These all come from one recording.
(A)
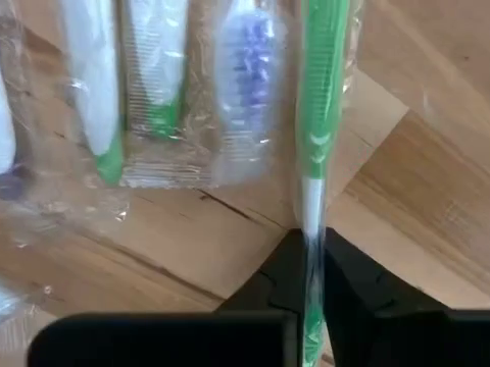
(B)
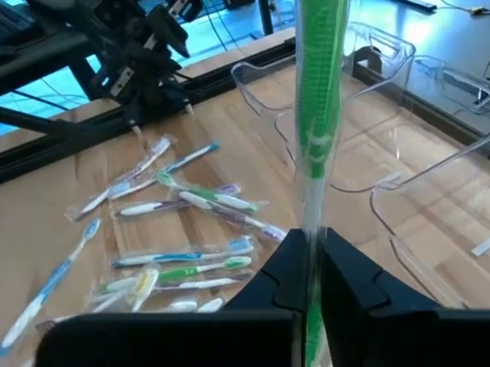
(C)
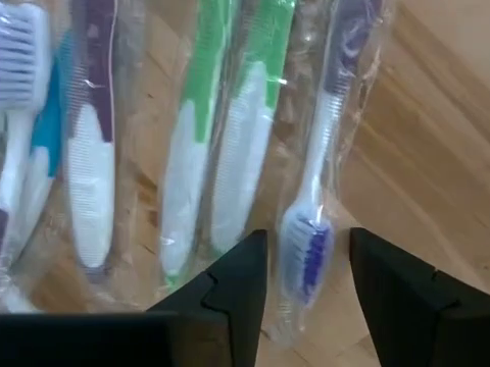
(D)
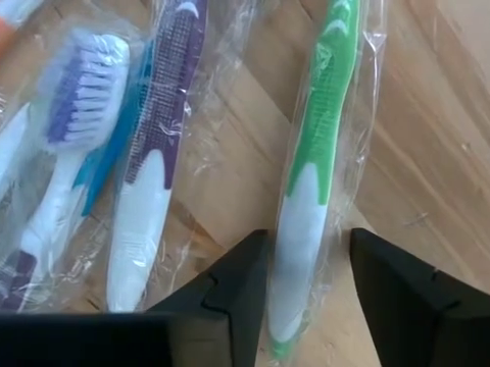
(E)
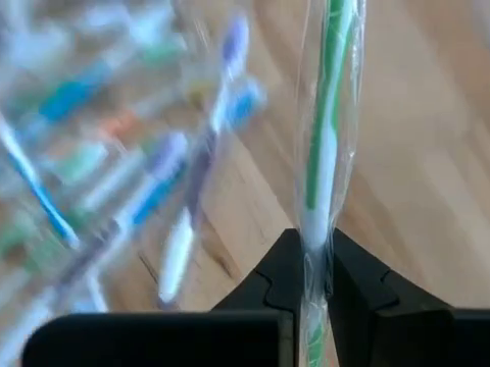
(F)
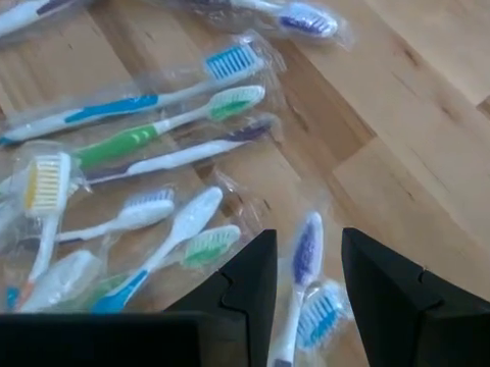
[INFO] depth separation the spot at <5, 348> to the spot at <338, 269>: 4.4 in
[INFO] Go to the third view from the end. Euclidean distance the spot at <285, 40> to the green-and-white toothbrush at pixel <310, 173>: 1.5 in
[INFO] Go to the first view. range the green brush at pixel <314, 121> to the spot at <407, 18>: 1.3 in
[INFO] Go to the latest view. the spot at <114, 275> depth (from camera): 7.0 in
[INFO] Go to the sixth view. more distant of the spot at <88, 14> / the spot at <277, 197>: The spot at <88, 14>
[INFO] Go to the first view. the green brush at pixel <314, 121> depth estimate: 3.5 in
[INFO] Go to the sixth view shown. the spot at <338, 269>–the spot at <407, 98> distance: 3.6 in
